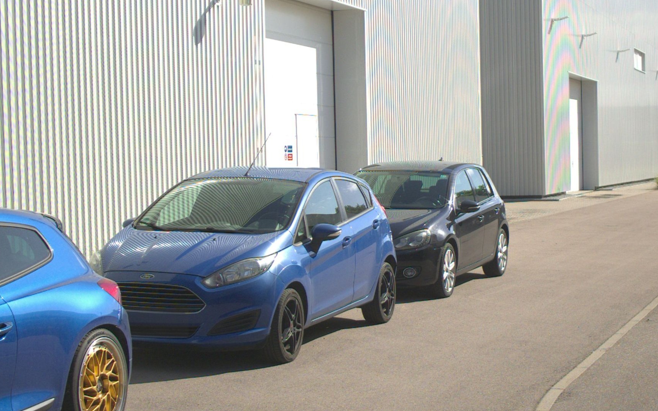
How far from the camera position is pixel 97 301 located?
7.12 metres

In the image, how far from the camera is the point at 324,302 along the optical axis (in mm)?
10450

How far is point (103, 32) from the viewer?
53.6 ft

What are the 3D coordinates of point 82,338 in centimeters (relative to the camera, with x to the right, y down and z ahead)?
(-131, 70, 698)

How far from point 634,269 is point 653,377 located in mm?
9240

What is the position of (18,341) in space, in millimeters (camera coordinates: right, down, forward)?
(-1479, 646, 6260)

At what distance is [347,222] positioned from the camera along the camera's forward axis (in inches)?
448

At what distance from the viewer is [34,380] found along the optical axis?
650cm

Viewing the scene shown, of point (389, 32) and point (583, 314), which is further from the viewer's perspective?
point (389, 32)

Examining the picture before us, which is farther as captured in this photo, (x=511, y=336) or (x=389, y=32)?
(x=389, y=32)

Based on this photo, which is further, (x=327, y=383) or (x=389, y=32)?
(x=389, y=32)

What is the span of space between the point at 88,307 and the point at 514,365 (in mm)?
4138

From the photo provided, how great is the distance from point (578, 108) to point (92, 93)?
32.6 m

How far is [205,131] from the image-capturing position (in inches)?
746

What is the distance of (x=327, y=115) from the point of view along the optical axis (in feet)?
83.2

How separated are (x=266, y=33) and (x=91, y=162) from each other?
18.9ft

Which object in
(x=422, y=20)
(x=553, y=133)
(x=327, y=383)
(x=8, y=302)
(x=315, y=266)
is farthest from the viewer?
(x=553, y=133)

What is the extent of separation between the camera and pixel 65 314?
21.8ft

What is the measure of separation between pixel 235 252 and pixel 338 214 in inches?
72.9

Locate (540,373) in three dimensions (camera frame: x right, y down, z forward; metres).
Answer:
(1.58, 1.24, 9.79)

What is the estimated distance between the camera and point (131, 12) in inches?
670

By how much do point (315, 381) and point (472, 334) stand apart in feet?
9.17

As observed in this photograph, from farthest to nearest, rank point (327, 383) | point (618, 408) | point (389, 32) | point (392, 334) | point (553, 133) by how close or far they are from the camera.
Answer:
point (553, 133), point (389, 32), point (392, 334), point (327, 383), point (618, 408)
